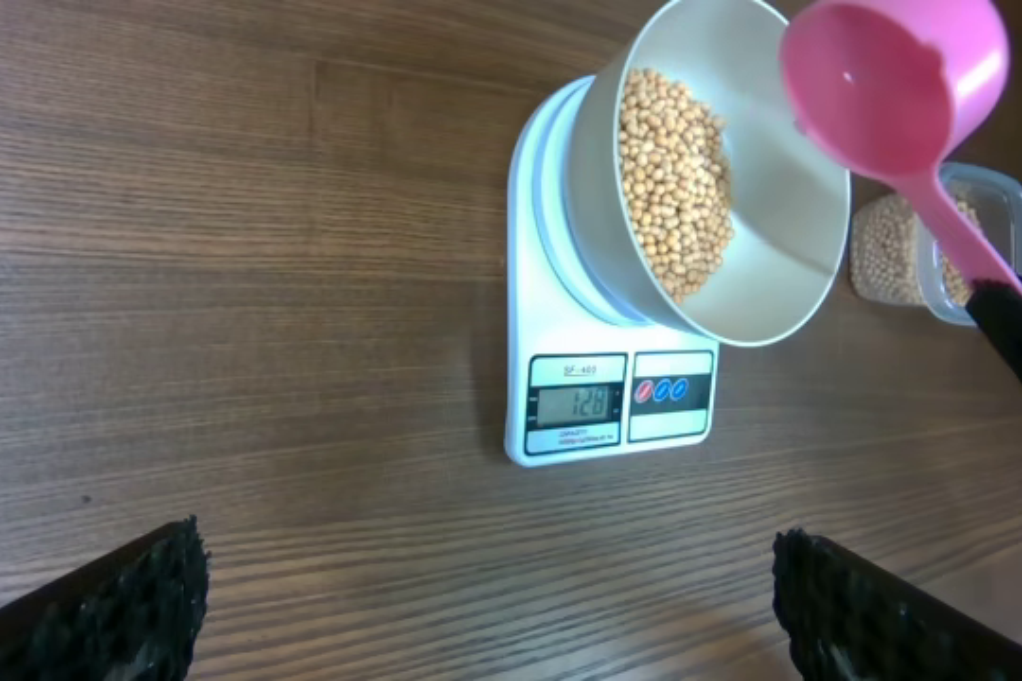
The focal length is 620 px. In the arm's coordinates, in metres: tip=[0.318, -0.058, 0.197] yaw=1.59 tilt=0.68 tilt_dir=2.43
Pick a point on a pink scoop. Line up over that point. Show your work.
Pink scoop: pixel (892, 63)
Where the gripper would land: (282, 425)
Gap right in the image ~ 0.166 m
Gap up in the image ~ 0.133 m
Image right, in the arm's axes = (cos(yaw), sin(yaw)) = (cos(1.59), sin(1.59)) = (-0.019, 1.000)
Image up, in the arm's axes = (-sin(yaw), cos(yaw)) = (-1.000, -0.019)
Move = gap right * image right + gap up * image up = 0.166 * (-0.019, 1.000) + 0.133 * (-1.000, -0.019) = (-0.136, 0.163) m
New position = tip + move = (0.318, -0.058) + (-0.136, 0.163) = (0.182, 0.105) m
Length of the move = sqrt((-0.136)**2 + 0.163**2) = 0.212 m
Lined up to begin with (within 0.02 m)? 0.212 >= 0.02, so no
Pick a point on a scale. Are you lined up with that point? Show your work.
Scale: pixel (610, 375)
Where the gripper would land: (282, 425)
Gap right in the image ~ 0.174 m
Gap up in the image ~ 0.023 m
Image right, in the arm's axes = (cos(yaw), sin(yaw)) = (cos(1.59), sin(1.59)) = (-0.019, 1.000)
Image up, in the arm's axes = (-sin(yaw), cos(yaw)) = (-1.000, -0.019)
Move = gap right * image right + gap up * image up = 0.174 * (-0.019, 1.000) + 0.023 * (-1.000, -0.019) = (-0.026, 0.174) m
New position = tip + move = (0.318, -0.058) + (-0.026, 0.174) = (0.292, 0.116) m
Length of the move = sqrt((-0.026)**2 + 0.174**2) = 0.176 m
Lined up (within 0.02 m)? 0.176 >= 0.02, so no
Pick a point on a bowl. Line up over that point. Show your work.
Bowl: pixel (706, 40)
Where the gripper would land: (282, 425)
Gap right in the image ~ 0.191 m
Gap up in the image ~ 0.196 m
Image right, in the arm's axes = (cos(yaw), sin(yaw)) = (cos(1.59), sin(1.59)) = (-0.019, 1.000)
Image up, in the arm's axes = (-sin(yaw), cos(yaw)) = (-1.000, -0.019)
Move = gap right * image right + gap up * image up = 0.191 * (-0.019, 1.000) + 0.196 * (-1.000, -0.019) = (-0.200, 0.187) m
New position = tip + move = (0.318, -0.058) + (-0.200, 0.187) = (0.118, 0.129) m
Length of the move = sqrt((-0.200)**2 + 0.187**2) = 0.274 m
Lined up to begin with (within 0.02 m)? 0.274 >= 0.02, so no
